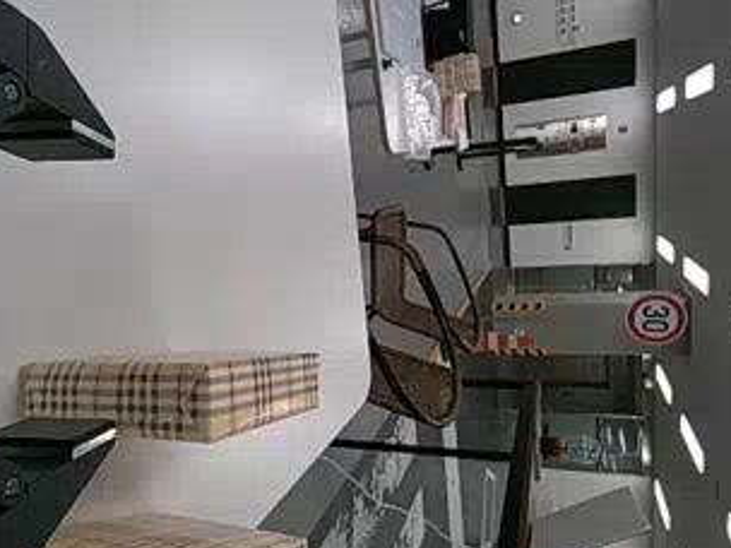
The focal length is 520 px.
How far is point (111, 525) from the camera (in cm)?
26.8
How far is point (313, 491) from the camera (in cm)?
230.0
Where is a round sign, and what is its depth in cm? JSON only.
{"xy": [657, 313], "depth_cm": 432.1}
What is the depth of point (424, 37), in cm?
150.0
